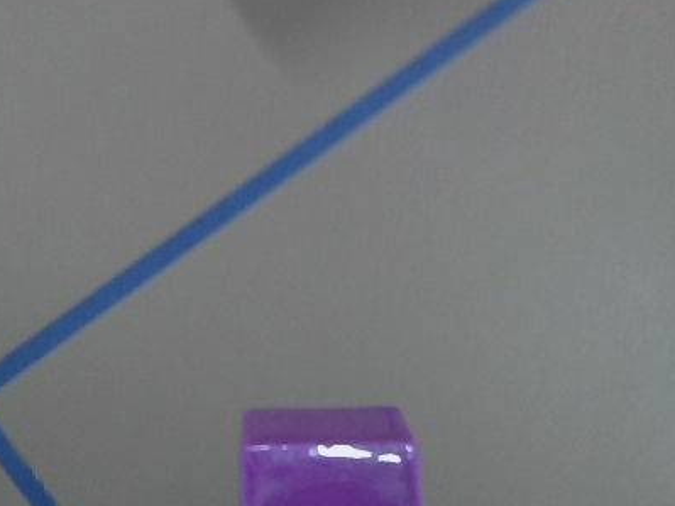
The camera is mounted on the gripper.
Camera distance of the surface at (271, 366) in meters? 0.339m.
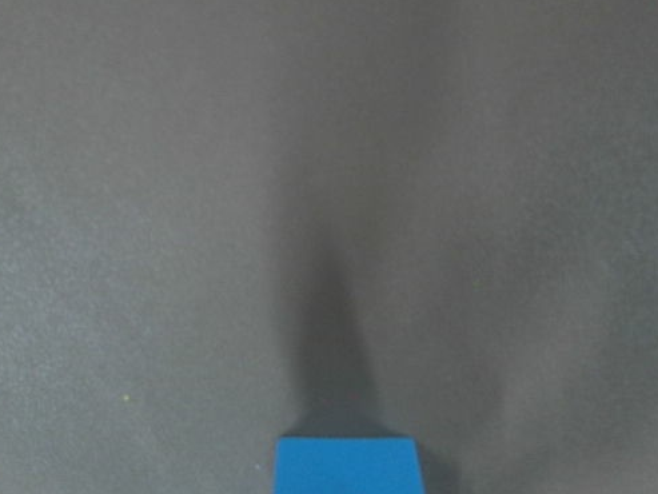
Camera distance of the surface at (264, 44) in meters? 0.101m.
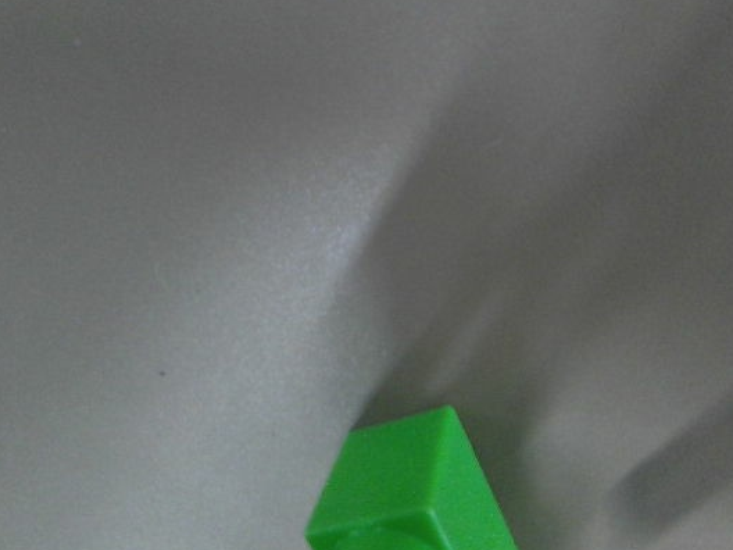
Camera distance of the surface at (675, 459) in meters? 0.155m.
